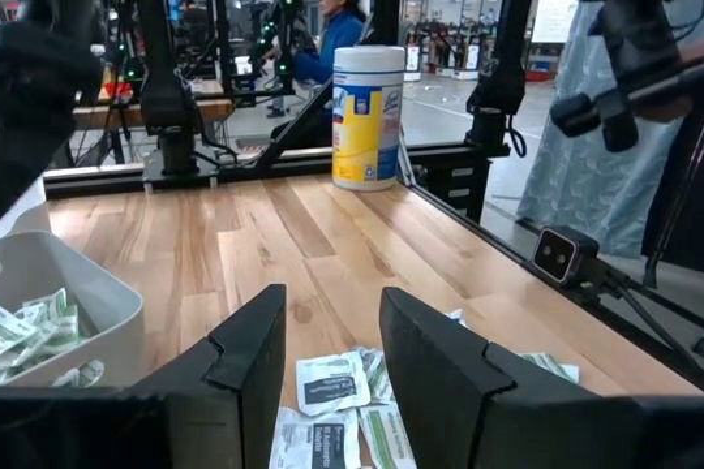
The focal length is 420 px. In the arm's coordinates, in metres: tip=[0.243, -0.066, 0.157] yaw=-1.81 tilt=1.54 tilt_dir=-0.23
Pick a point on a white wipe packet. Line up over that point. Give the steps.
White wipe packet: pixel (331, 382)
Where the gripper would land: below the picture
Offset right in the picture ≈ 0.006 m
Offset up in the picture ≈ 0.144 m
Picture right, in the arm's axes = (cos(yaw), sin(yaw)) = (cos(-1.81), sin(-1.81)) = (-0.237, -0.972)
Picture up, in the arm's axes = (-sin(yaw), cos(yaw)) = (0.972, -0.237)
Move = offset right · picture right + offset up · picture up = 0.006 · (-0.237, -0.972) + 0.144 · (0.972, -0.237) = (0.139, -0.040) m
New position = tip + move = (0.243, -0.066) + (0.139, -0.040) = (0.382, -0.106) m
Length of the move = √(0.139² + (-0.040)²) = 0.145 m
Lined up to begin with (within 0.02 m)? 0.145 ≥ 0.02, so no
